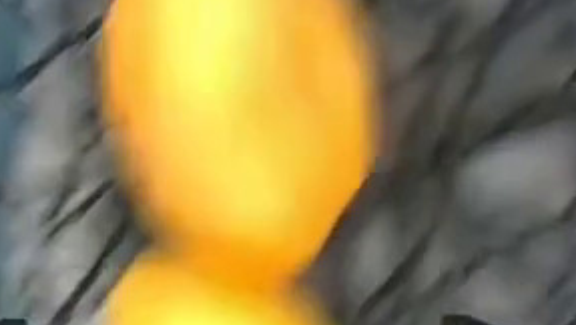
How much distance separates the camera from the surface at (89,247)?
1) 21 cm
2) 11 cm
1) 21 cm
What is the true 3D distance from the surface at (93,195) to the surface at (554,151)?
1) 14 cm
2) 28 cm
1) 14 cm
Is the camera more than 40 cm away from the surface at (554,151)?
1) Yes
2) No
2) No
what depth is the surface at (9,209) at
1) 4 cm
2) 11 cm
3) 6 cm
4) 21 cm
4) 21 cm
Estimate the camera's range to the surface at (101,157).
1) 66 cm
2) 118 cm
3) 36 cm
4) 20 cm
4) 20 cm
Camera-to-surface at (93,195) range?
1) 11 cm
2) 6 cm
3) 20 cm
4) 38 cm
3) 20 cm
